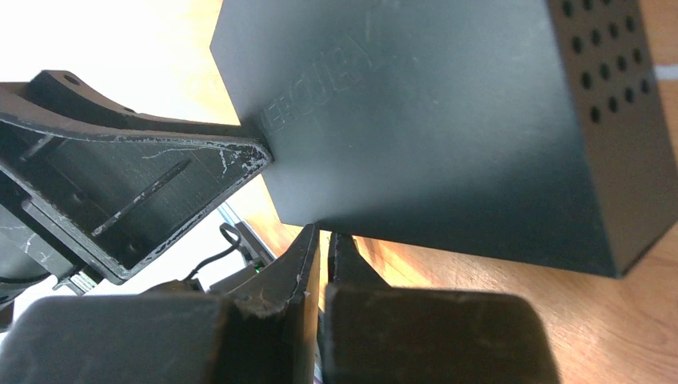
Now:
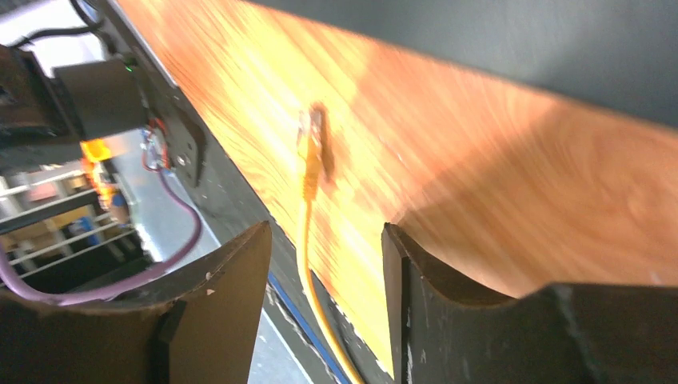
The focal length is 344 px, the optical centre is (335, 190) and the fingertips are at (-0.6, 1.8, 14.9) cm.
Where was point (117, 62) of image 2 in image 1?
[249, 268]
